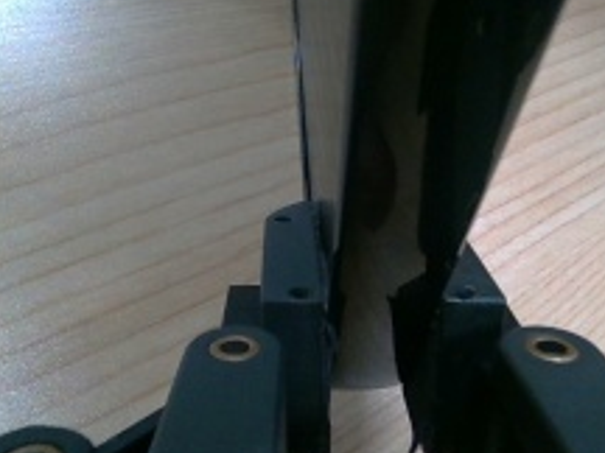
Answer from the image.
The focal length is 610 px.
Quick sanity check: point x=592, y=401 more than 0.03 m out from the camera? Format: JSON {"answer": true}
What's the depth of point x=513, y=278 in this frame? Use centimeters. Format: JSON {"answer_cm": 14.0}
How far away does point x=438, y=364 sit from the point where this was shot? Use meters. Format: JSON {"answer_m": 0.076}
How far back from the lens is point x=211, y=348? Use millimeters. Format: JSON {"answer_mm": 72}
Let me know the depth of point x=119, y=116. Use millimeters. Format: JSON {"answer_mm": 131}
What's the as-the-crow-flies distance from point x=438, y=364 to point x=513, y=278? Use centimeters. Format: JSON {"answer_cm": 7.1}
